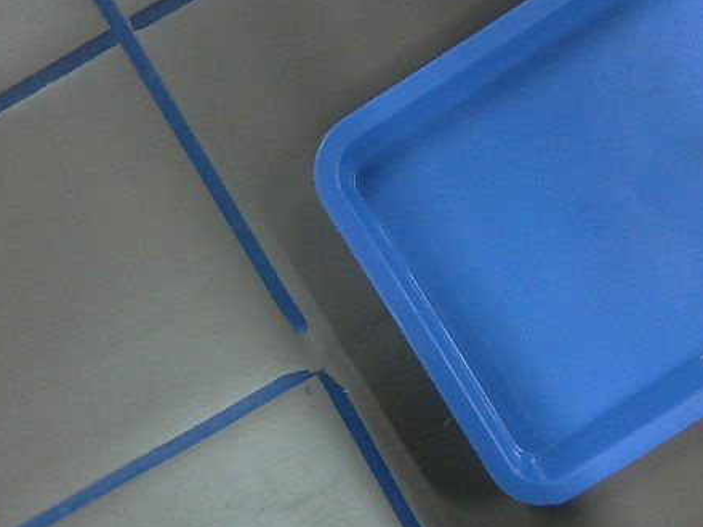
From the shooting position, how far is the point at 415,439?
18.21 inches

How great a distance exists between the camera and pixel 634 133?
0.47m

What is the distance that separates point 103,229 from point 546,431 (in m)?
0.30

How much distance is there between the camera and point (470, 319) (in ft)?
1.52

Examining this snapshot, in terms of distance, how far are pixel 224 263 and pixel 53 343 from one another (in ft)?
0.38

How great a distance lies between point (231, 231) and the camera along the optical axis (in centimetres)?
46.4

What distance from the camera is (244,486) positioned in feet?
1.51

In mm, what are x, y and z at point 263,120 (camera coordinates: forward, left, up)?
(462, 54, 87)

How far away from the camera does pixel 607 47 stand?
0.47m

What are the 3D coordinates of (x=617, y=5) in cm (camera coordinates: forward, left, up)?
(47.0, -16.4, 15.9)

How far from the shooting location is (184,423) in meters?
0.46

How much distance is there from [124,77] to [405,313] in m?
0.22

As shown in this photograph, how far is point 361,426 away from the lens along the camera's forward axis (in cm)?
46.4

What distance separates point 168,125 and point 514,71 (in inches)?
8.44

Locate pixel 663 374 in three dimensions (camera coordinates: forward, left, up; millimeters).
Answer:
(457, -192, -68)

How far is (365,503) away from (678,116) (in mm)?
312

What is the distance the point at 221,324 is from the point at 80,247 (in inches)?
3.83

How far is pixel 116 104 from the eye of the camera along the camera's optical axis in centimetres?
45.8
